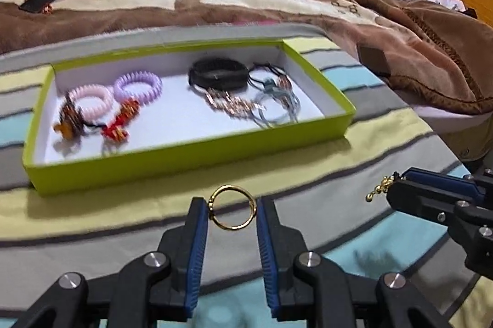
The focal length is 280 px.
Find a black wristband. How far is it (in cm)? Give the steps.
Location: (210, 73)
Endpoints: (188, 74), (248, 74)
Apparent span = 248 - 188 = 60 px
Actual span: about 6.3 cm
Distance = focal length * actual span / apparent span = 280 * 6.3 / 60 = 29.4 cm
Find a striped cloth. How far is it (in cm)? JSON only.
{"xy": [5, 230], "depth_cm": 14.6}
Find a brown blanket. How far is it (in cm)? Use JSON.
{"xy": [444, 56], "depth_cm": 61.9}
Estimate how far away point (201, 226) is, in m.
0.101
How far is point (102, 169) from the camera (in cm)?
17.7
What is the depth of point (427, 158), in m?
0.250
